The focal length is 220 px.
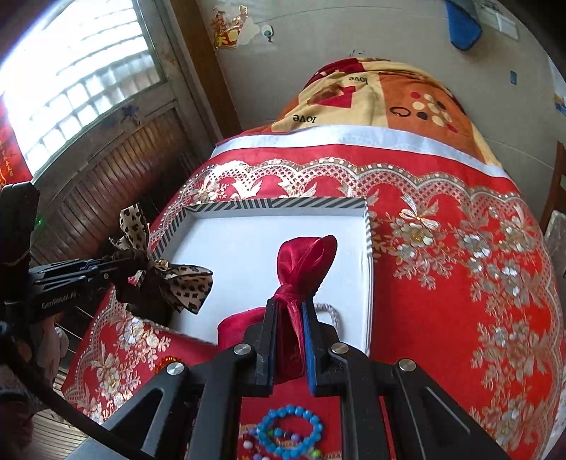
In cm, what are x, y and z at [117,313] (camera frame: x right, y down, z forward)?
(-30.9, 11.4, 30.3)

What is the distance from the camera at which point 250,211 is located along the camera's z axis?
0.358 meters

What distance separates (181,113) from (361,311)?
74.0 cm

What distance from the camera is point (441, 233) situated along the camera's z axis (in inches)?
10.42

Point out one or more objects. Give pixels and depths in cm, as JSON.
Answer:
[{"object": "leopard bow", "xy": [177, 280], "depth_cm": 19.5}, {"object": "red satin bow", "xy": [306, 262], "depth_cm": 12.4}]

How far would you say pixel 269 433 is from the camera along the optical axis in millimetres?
158

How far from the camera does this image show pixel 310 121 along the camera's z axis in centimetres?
41.9

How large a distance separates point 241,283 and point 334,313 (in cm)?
12.9

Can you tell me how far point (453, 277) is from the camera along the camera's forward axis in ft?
0.722

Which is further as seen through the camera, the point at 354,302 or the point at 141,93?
the point at 141,93

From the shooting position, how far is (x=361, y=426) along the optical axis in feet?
0.134

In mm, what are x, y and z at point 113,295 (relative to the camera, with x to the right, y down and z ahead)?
(-347, 90, 333)

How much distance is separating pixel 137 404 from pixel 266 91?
84.5 centimetres

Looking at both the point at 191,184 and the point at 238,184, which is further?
the point at 191,184

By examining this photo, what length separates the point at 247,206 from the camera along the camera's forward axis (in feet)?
1.152

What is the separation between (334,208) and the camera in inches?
12.45

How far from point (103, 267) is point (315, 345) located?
191 millimetres

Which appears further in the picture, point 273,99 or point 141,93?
point 273,99
